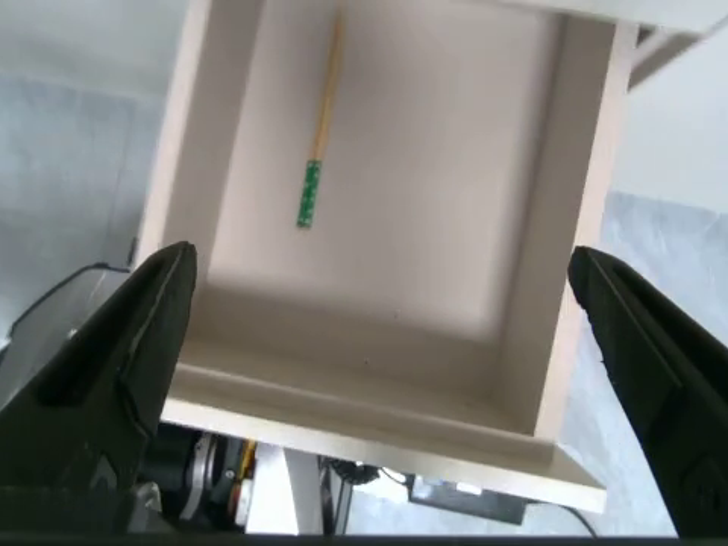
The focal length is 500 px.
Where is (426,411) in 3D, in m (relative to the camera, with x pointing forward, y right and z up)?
(0.389, 0.049, -0.108)

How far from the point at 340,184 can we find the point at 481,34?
0.216 metres

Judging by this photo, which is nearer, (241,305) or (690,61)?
(690,61)

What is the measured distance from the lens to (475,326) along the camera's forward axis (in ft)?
1.722

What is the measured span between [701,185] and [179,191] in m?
0.716

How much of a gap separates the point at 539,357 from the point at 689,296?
613mm

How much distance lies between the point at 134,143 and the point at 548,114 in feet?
2.242

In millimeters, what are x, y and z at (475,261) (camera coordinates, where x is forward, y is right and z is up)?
(526, 117, 12)

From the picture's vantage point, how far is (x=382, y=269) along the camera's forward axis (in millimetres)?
524

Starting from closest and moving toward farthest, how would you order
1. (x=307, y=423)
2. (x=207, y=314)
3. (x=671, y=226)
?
(x=307, y=423), (x=207, y=314), (x=671, y=226)

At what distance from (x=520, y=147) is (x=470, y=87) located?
8.2 centimetres

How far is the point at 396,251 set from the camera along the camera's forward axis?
0.524 meters

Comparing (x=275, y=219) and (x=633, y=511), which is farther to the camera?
(x=633, y=511)

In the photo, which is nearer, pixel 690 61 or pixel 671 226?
pixel 690 61

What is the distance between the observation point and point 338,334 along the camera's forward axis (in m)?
0.525

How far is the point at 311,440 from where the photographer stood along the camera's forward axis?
0.343 metres

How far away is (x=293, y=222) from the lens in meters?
0.522

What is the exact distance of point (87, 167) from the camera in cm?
85.6

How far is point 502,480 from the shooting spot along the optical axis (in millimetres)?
353

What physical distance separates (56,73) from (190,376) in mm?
549

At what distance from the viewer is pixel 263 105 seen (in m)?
0.514

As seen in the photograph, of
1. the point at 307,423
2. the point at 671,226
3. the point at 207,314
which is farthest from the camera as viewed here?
the point at 671,226

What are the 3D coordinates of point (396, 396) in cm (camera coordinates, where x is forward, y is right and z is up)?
(43.1, 2.8, -10.7)
